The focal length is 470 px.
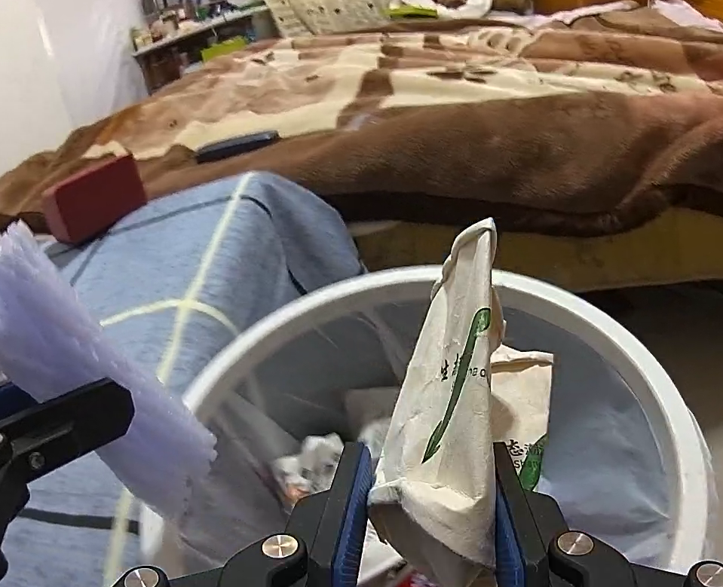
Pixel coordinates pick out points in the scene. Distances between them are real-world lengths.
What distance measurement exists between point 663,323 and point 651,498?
83.1 centimetres

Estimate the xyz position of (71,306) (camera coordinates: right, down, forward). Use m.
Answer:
(-0.083, 0.001, 0.114)

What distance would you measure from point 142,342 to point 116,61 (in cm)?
234.9

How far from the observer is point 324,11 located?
2.265 meters

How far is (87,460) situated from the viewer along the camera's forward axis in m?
0.207

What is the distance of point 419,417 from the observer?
0.116 metres

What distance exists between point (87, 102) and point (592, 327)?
89.01 inches

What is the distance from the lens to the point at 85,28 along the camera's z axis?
64.88 inches

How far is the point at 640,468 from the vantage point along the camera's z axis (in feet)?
0.542

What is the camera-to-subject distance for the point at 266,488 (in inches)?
9.63

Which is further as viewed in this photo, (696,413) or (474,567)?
(696,413)

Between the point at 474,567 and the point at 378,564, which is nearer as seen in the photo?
the point at 474,567

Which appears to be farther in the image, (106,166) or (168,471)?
(106,166)

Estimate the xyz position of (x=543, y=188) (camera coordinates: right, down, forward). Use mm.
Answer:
(223, -135, 540)

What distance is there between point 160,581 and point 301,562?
0.086 ft

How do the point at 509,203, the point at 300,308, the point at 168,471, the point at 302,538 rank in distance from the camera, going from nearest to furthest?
the point at 302,538 → the point at 168,471 → the point at 300,308 → the point at 509,203

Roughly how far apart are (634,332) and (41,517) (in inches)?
37.50

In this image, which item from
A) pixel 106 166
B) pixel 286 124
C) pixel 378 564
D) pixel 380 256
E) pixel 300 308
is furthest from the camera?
pixel 286 124

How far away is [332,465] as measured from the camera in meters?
0.236

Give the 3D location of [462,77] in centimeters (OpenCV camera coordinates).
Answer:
(17.5, -40.8, 78.7)

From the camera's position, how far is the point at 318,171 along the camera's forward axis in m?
0.575

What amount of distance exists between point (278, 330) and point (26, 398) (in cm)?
14.7

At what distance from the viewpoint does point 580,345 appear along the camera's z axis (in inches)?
8.32
